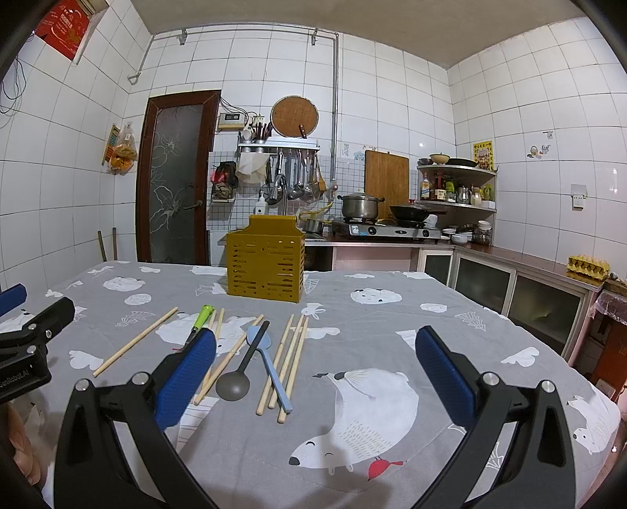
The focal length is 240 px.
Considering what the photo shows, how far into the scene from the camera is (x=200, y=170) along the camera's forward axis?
156.7 centimetres

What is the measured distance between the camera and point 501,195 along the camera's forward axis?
60.62 inches

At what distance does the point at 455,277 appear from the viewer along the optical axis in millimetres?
1479

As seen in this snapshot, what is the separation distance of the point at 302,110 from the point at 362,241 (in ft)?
3.719

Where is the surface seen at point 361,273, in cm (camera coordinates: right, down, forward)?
(12.9, 4.4, 66.3)

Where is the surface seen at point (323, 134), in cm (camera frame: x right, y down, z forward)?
(7.3, -95.7, 170.8)

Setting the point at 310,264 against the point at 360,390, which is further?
the point at 310,264

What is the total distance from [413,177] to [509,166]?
2.981 ft

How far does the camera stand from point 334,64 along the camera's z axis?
1585 mm

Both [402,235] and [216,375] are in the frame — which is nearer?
[216,375]

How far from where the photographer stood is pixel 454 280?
1.492 metres

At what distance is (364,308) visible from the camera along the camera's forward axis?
440 millimetres

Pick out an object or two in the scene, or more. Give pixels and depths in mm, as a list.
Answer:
- light blue spoon (270, 364): 250 mm
- dark spoon (239, 376): 230 mm
- pot (359, 206): 1486 mm

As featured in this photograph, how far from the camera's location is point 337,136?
173.5cm

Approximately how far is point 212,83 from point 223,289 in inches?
71.49

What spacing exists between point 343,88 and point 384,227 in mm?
1273

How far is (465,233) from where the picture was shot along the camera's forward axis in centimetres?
177.1

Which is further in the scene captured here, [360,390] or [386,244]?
[386,244]
